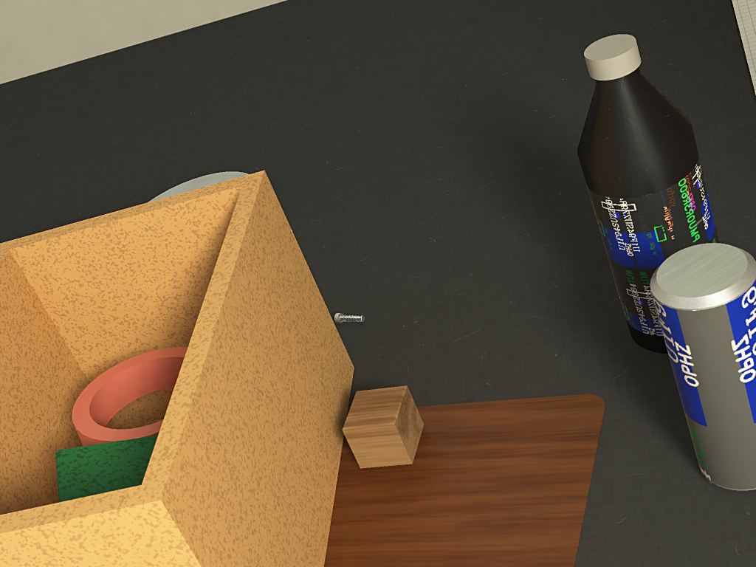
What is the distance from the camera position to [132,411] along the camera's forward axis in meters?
0.907

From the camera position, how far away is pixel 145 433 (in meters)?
0.735

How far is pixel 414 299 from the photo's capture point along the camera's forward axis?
0.930m

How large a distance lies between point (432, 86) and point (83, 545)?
2.498 ft

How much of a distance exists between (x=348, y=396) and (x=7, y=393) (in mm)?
228

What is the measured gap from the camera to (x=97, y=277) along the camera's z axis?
0.839 metres

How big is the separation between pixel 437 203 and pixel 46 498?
0.412 m

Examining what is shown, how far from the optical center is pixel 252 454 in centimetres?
66.4

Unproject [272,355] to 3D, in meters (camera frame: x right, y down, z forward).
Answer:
(-0.063, 0.043, 0.730)

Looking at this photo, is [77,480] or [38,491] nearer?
[77,480]

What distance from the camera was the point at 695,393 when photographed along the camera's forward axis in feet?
2.078

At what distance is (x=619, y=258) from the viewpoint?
75.2 cm

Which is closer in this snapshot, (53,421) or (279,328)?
(279,328)

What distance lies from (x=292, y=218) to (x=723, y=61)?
402mm

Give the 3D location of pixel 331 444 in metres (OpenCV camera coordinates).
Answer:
(-0.030, 0.104, 0.794)

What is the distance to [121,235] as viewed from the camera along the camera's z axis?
0.818 metres
